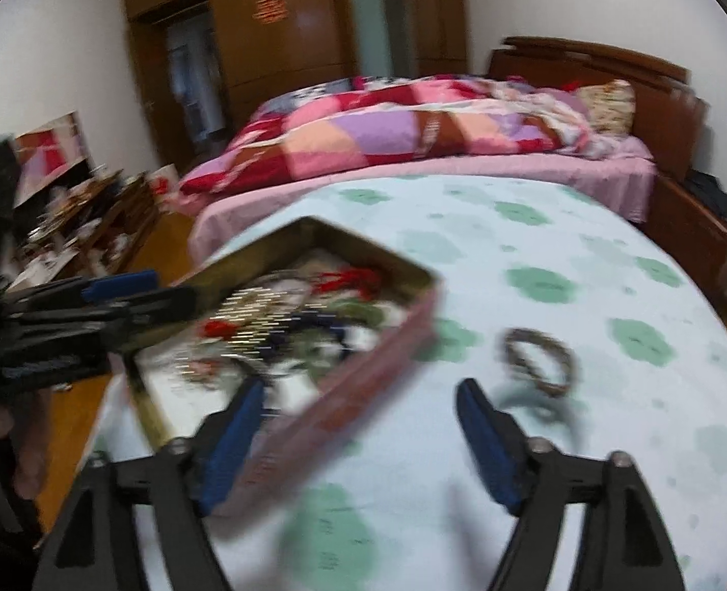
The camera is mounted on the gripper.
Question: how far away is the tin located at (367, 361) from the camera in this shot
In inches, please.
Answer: 6.1

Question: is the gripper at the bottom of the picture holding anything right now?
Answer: no, its jaws are open and there's nothing gripped between them.

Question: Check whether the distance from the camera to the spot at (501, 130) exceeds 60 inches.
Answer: No.

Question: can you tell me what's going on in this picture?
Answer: a gripper is over a table with a green-patterned white cloth, where an open box of colourful jewellery and a loose bracelet sit, with a bed in the background.

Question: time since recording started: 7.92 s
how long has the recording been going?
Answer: 7.92 seconds

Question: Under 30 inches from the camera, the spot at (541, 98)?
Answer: No.

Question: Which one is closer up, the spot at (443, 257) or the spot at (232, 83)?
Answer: spot at (443, 257)

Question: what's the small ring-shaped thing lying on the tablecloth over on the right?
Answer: it looks like a brown bracelet.

